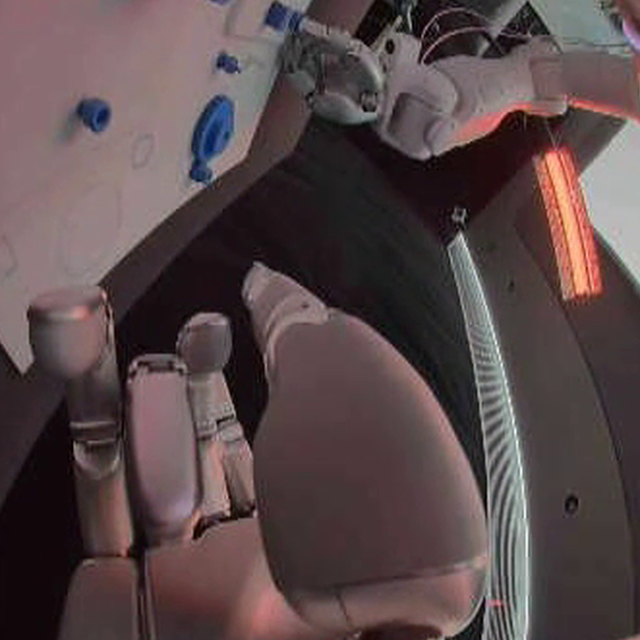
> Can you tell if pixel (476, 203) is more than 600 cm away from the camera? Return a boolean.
False
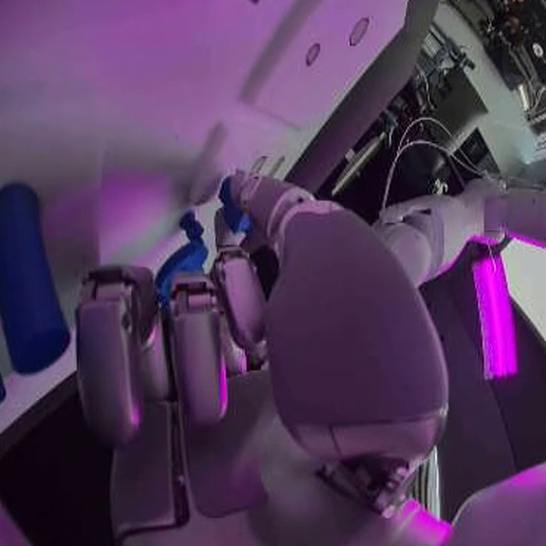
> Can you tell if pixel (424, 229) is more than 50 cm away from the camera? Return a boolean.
False
